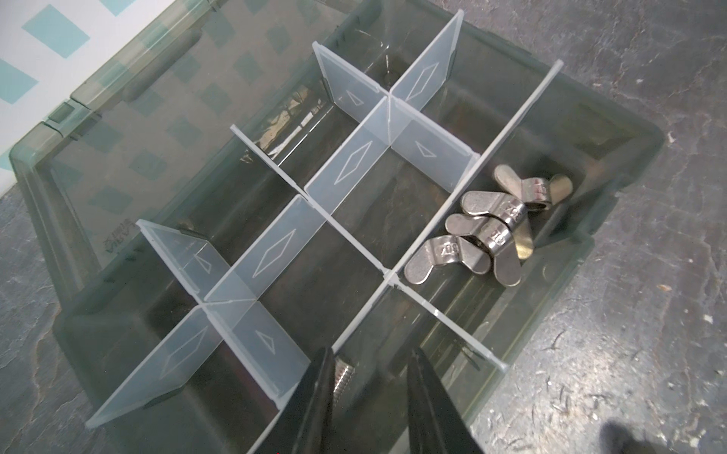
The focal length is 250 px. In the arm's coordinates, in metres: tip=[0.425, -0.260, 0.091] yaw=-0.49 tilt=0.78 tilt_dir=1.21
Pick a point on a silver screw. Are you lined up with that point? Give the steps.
Silver screw: pixel (344, 372)
Where the gripper would land if lowered straight down: (380, 340)
Offset right in the picture ≈ -0.023 m
Offset up in the picture ≈ -0.018 m
Picture right, in the arm's axes = (cos(yaw), sin(yaw)) = (cos(-0.49), sin(-0.49)) = (0.882, -0.471)
Picture up, in the arm's axes = (-sin(yaw), cos(yaw)) = (0.471, 0.882)
Move = offset right × picture right + offset up × picture up = -0.023 × (0.882, -0.471) + (-0.018) × (0.471, 0.882) = (-0.029, -0.005) m
Target = tip + move = (0.425, -0.260) + (-0.029, -0.005) = (0.396, -0.265) m
Distance to move = √((-0.029)² + (-0.005)²) = 0.029 m
Lined up (within 0.02 m)? 0.029 ≥ 0.02, so no
